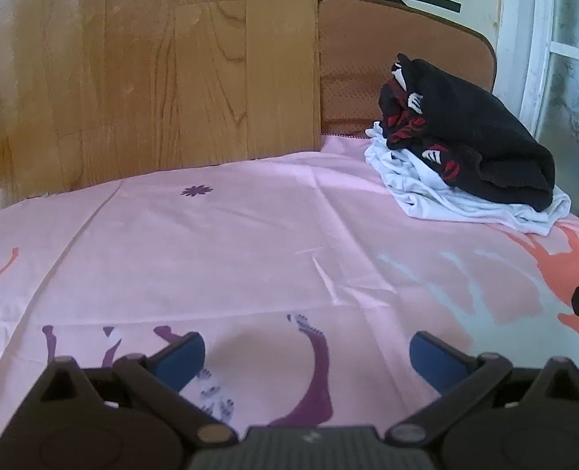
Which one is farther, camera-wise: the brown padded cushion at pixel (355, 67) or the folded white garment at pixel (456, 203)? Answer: the brown padded cushion
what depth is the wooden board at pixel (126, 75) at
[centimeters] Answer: 32.3 centimeters
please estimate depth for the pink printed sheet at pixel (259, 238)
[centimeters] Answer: 25.3 centimeters
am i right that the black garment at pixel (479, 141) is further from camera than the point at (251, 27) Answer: no
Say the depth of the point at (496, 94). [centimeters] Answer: 46.1 centimeters
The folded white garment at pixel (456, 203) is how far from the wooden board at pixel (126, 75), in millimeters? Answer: 381 millimeters
